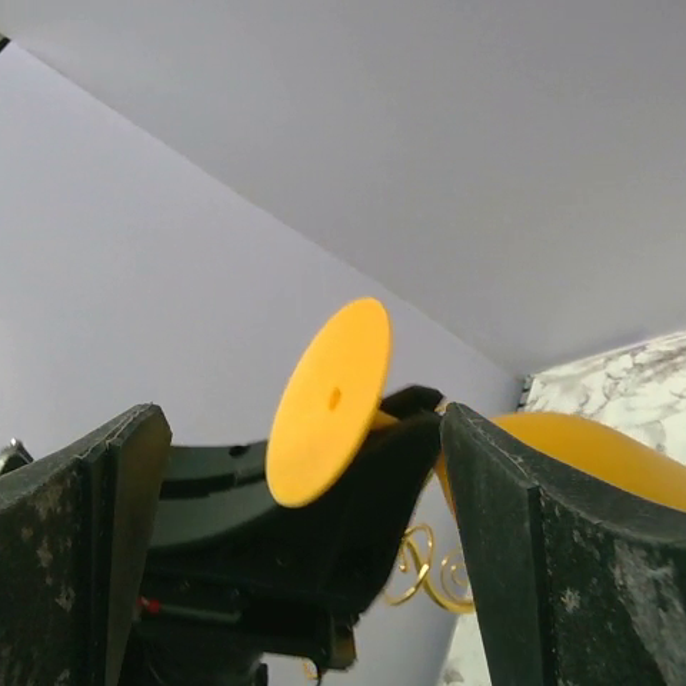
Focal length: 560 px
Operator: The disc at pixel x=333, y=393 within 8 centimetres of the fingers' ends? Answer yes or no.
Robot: Yes.
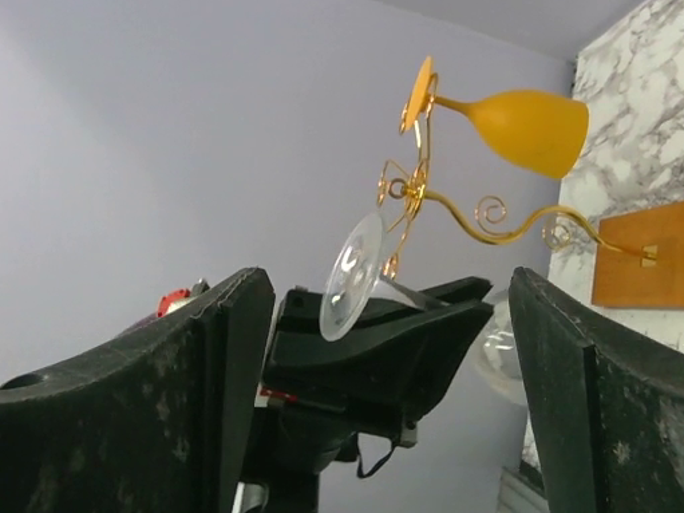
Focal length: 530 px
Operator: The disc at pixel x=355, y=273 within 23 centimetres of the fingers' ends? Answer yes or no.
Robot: Yes.
